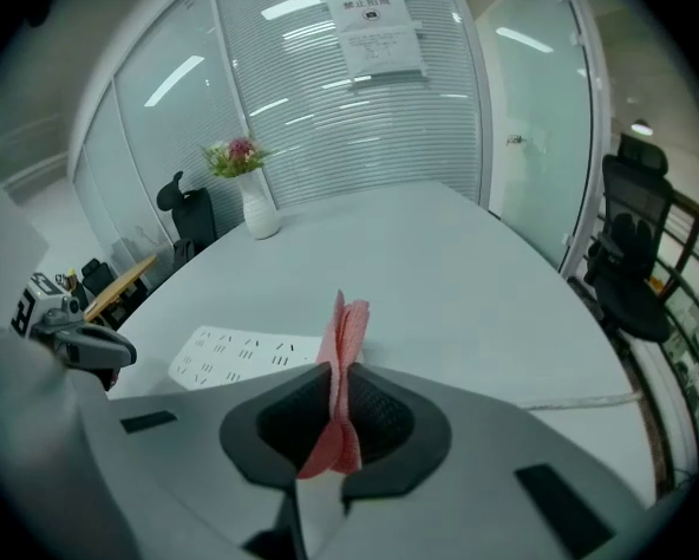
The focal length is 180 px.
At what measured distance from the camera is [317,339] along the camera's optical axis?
162mm

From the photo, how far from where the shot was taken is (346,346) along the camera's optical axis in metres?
0.101

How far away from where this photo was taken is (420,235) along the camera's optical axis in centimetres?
33.4

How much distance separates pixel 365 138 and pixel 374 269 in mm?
736

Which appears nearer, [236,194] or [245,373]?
[245,373]

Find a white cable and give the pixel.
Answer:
(583,401)

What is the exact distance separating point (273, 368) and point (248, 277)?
0.871ft

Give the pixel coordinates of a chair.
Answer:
(629, 258)

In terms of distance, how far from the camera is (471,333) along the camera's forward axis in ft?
0.526

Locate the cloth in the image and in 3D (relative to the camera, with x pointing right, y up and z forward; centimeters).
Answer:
(343, 370), at (-0.4, -5.5, 10.2)

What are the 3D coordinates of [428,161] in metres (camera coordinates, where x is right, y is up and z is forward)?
(0.370, 0.551, 0.702)

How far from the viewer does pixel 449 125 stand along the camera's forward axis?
593mm

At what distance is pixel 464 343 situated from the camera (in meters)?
0.155

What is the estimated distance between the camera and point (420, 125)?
2.013 feet

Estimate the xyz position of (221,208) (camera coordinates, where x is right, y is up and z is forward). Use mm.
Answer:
(-818, 457, 939)

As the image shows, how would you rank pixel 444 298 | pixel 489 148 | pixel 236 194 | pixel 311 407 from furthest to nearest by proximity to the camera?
pixel 236 194 > pixel 489 148 > pixel 444 298 > pixel 311 407

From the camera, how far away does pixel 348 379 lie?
3.87 inches

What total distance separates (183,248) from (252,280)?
3.110ft

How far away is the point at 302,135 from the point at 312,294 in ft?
2.728

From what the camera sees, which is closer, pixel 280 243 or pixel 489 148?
pixel 280 243
